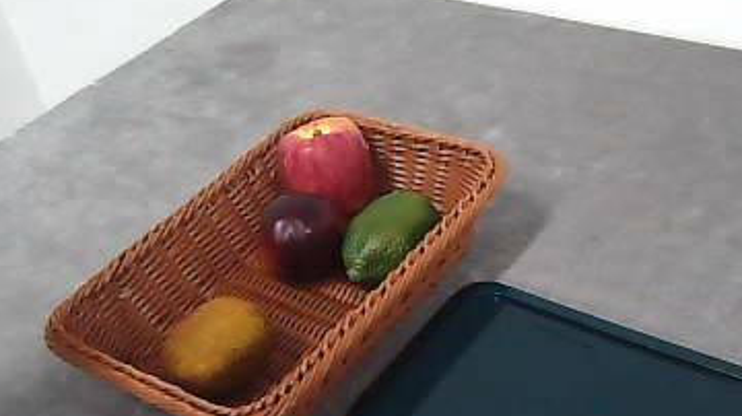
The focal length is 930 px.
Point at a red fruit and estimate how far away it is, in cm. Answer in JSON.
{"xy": [324, 157], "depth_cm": 65.3}
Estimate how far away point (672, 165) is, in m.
0.71
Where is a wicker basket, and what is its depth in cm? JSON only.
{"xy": [200, 254], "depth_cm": 65.8}
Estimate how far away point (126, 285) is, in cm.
62.1
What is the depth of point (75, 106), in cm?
91.0
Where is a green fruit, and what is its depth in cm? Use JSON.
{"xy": [384, 233], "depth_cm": 60.7}
